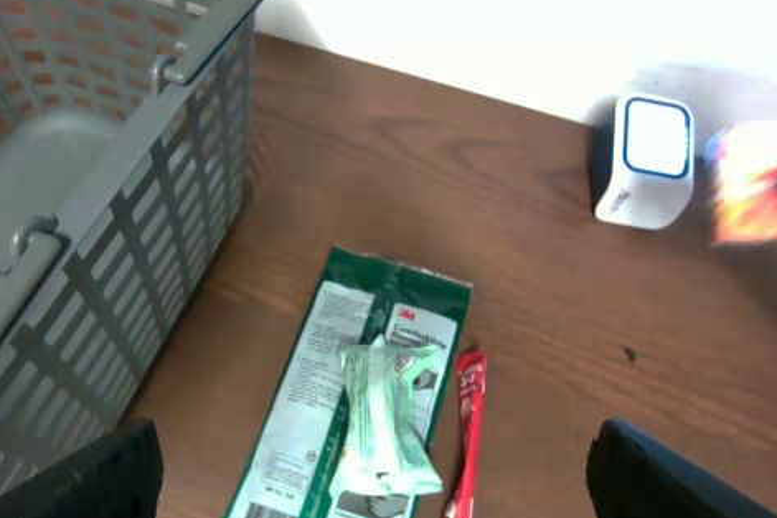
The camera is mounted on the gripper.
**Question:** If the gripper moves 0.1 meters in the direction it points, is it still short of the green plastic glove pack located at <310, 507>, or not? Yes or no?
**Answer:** yes

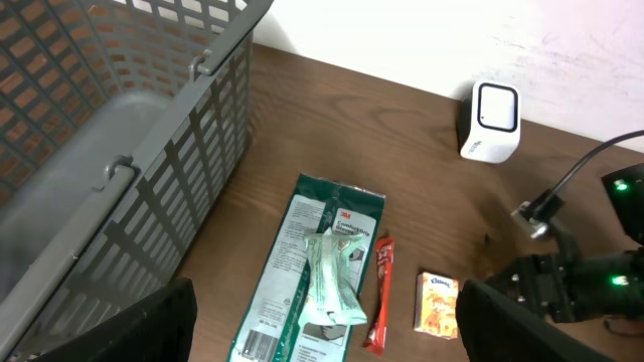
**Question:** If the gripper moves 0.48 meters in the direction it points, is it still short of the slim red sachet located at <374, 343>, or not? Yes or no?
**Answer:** no

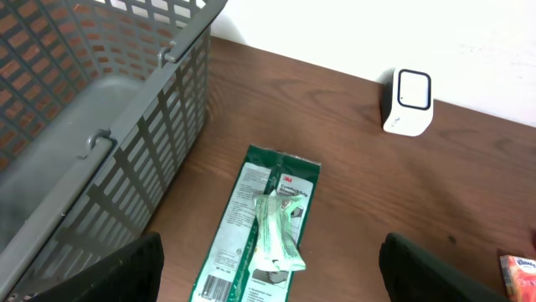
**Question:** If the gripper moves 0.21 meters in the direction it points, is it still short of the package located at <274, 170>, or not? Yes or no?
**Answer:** yes

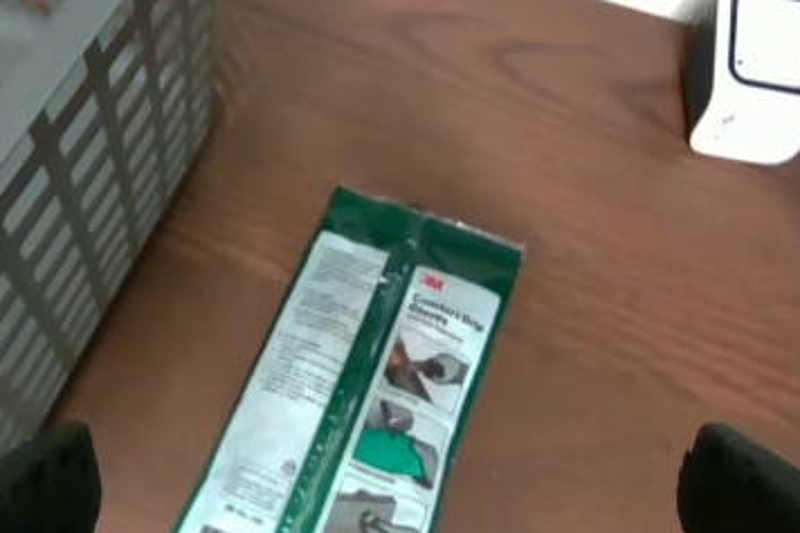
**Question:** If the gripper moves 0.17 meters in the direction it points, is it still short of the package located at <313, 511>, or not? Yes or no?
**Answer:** yes

